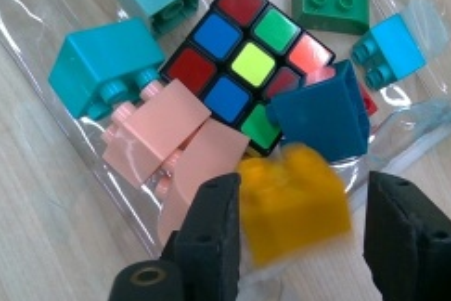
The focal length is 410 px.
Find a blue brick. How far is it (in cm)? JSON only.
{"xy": [386, 52], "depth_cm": 21.5}
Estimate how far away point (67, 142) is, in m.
0.201
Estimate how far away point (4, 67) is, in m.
0.195
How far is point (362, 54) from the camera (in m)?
0.225
